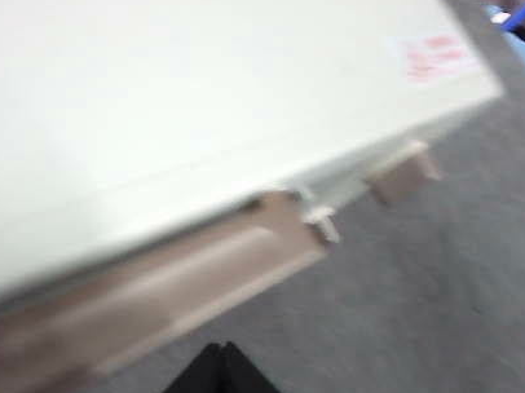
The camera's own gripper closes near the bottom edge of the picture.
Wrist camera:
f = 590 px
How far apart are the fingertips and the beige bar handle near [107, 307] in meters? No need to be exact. 0.04
